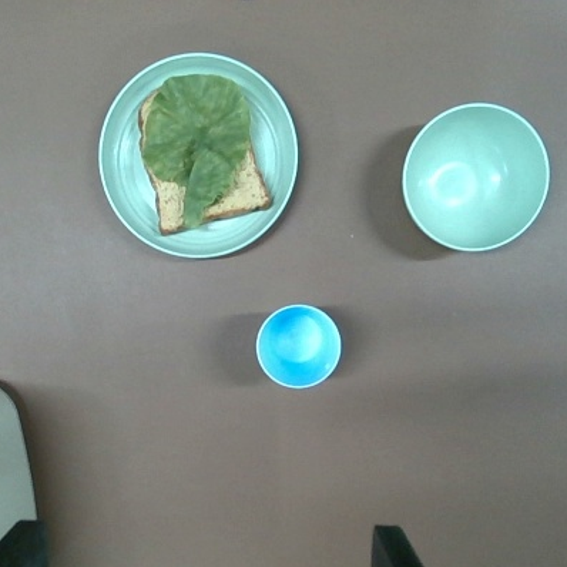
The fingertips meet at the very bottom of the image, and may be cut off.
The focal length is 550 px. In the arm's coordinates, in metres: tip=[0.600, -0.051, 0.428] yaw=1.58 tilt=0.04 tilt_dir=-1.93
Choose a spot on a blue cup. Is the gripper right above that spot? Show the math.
Blue cup: pixel (299, 341)
Spot straight below the gripper: (253, 375)
Error right in the picture ≈ 0.050 m
Error up in the picture ≈ 0.037 m
Picture right, in the arm's axes = (cos(yaw), sin(yaw)) = (cos(1.58), sin(1.58)) = (-0.009, 1.000)
Picture up, in the arm's axes = (-sin(yaw), cos(yaw)) = (-1.000, -0.009)
Move = error right * picture right + error up * picture up = 0.050 * (-0.009, 1.000) + 0.037 * (-1.000, -0.009) = (-0.037, 0.050) m
Target = tip + move = (0.600, -0.051) + (-0.037, 0.050) = (0.563, -0.001) m
Length of the move = sqrt((-0.037)^2 + 0.050^2) = 0.062 m
Lined up (within 0.02 m)? 0.062 >= 0.02, so no
